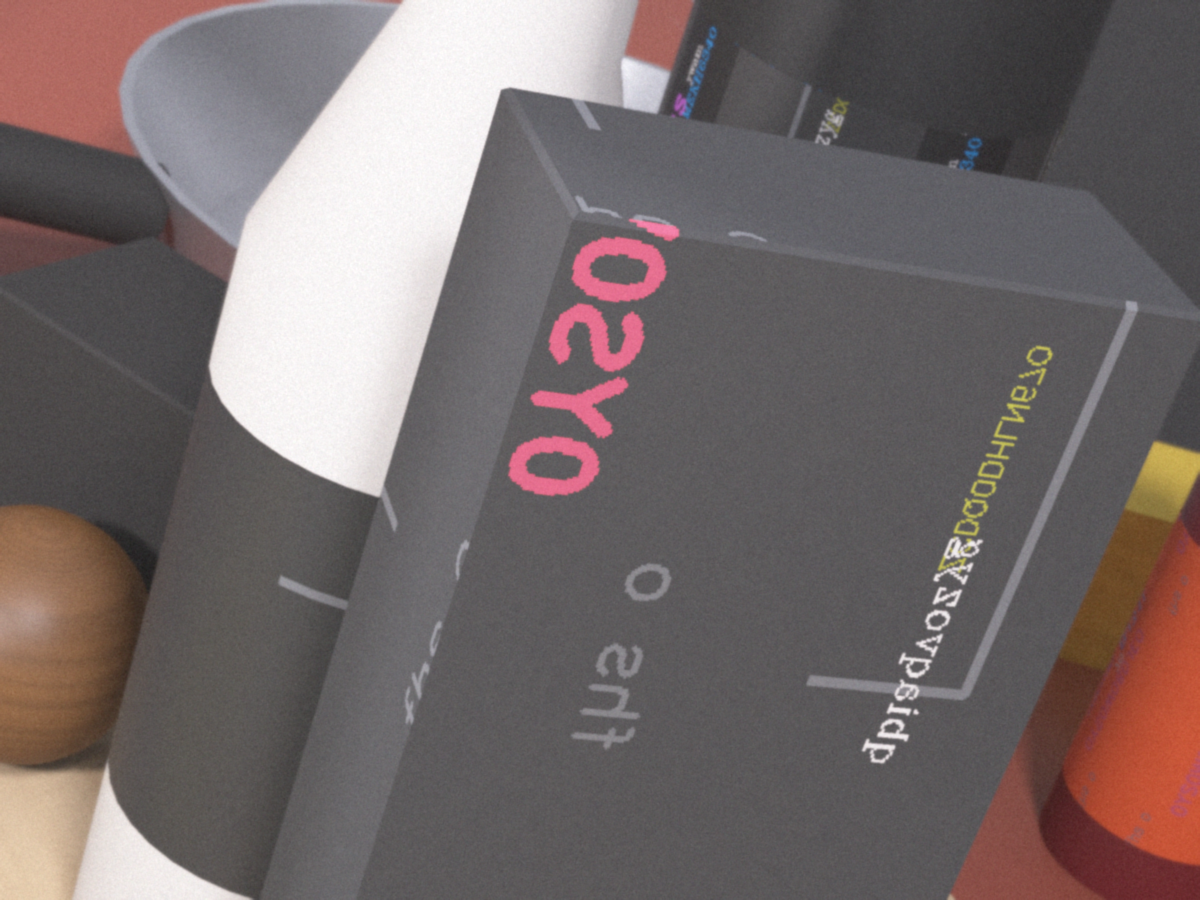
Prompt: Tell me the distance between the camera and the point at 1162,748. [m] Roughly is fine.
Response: approximately 0.54 m

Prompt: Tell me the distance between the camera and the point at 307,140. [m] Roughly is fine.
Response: approximately 0.38 m

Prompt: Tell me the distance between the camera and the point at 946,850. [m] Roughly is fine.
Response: approximately 0.36 m

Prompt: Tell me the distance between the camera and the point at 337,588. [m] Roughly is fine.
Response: approximately 0.38 m

